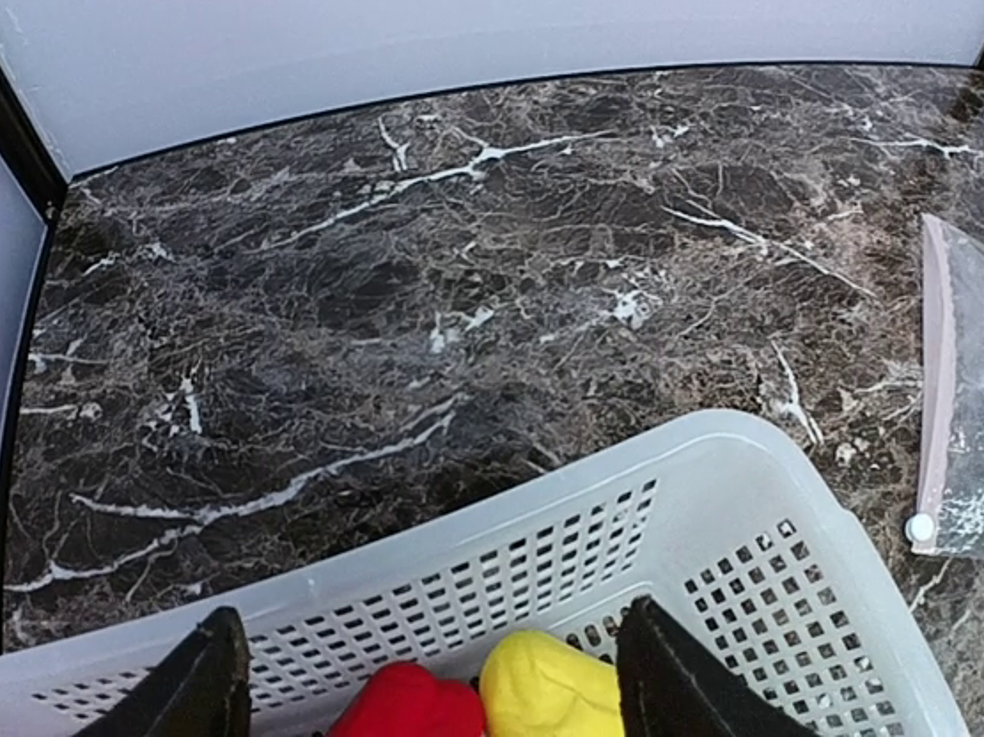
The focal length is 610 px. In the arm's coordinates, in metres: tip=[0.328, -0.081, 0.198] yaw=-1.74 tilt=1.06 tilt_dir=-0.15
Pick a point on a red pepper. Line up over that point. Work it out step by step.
Red pepper: at (403, 702)
Where the gripper would land: (448, 675)
Offset right in the image: about -0.016 m
Offset up in the image: about -0.011 m
Image right, in the arm's axes = (cos(yaw), sin(yaw)) = (cos(-1.74), sin(-1.74)) = (-0.168, -0.986)
Image up, in the arm's axes = (-sin(yaw), cos(yaw)) = (0.986, -0.168)
Move = offset right * image right + offset up * image up = -0.016 * (-0.168, -0.986) + (-0.011) * (0.986, -0.168) = (-0.008, 0.018) m
New position = tip + move = (0.328, -0.081) + (-0.008, 0.018) = (0.320, -0.063) m
Length of the move = sqrt((-0.008)^2 + 0.018^2) = 0.01970 m
Lined up before moving (within 0.02 m)? 0.01970 < 0.02, so yes
